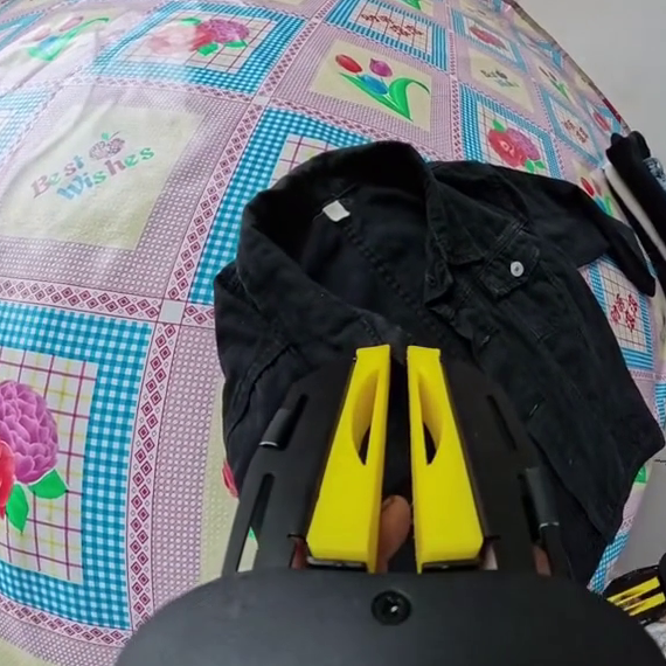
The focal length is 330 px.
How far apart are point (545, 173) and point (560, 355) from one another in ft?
1.136

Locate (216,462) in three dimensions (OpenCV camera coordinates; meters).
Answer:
(-0.086, 0.090, 0.221)

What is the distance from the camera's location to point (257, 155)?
29.8 centimetres

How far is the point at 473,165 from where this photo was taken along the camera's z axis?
1.125 feet

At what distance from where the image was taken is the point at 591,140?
0.596 meters

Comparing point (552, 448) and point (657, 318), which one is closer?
point (552, 448)

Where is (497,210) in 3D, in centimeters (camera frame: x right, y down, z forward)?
(19.3, -15.3, 35.0)

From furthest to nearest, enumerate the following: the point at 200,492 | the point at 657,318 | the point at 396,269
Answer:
the point at 657,318, the point at 396,269, the point at 200,492

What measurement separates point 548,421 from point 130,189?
47.1 centimetres

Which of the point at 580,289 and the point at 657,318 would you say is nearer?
the point at 580,289

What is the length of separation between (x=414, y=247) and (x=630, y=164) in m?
0.615

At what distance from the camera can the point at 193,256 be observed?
0.257 metres

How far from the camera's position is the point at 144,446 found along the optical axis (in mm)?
210

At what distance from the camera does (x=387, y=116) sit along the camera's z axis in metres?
0.364

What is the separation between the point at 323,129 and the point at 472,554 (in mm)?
388

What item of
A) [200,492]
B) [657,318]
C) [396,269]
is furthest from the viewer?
[657,318]

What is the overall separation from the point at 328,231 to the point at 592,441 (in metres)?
0.399

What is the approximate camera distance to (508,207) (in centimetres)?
35.7

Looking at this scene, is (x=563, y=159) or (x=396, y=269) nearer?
(x=396, y=269)

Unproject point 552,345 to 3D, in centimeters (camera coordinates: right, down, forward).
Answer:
(25.2, 1.1, 32.3)

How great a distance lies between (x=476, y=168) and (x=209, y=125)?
0.986 ft

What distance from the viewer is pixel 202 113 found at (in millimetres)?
294

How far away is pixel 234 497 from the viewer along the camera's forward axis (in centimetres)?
21.7
